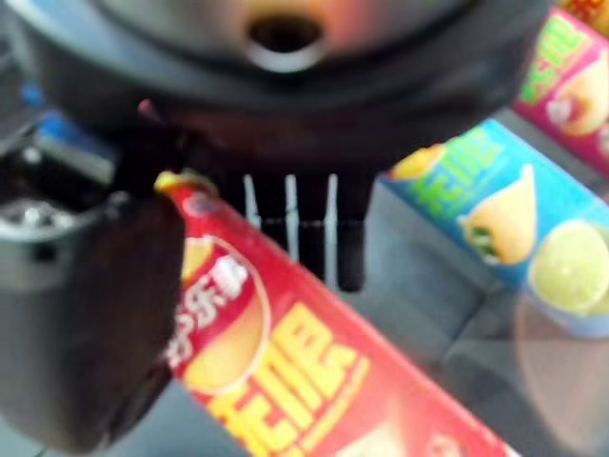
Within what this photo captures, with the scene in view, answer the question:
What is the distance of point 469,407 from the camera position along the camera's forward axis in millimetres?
182

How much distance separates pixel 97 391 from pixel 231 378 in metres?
0.04

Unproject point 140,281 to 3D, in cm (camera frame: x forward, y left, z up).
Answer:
(6.8, 3.9, -1.0)

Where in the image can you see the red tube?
[284, 382]

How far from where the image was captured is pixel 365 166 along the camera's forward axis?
0.227ft

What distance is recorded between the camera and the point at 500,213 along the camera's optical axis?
6.14 inches

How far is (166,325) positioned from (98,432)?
0.094ft

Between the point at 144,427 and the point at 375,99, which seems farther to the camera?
the point at 144,427

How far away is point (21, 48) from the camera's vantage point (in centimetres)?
4.7

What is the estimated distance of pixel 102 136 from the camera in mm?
60

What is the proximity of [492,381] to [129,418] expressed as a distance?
0.20 m

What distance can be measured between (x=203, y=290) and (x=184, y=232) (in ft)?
0.10

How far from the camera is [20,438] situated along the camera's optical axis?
0.750 ft

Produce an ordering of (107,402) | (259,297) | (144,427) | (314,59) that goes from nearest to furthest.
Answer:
1. (314,59)
2. (107,402)
3. (259,297)
4. (144,427)

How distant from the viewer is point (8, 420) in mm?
65

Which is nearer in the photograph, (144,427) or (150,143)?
(150,143)

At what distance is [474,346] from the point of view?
22.4cm

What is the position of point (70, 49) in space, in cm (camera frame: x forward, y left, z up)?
(4.4, 3.6, 2.9)
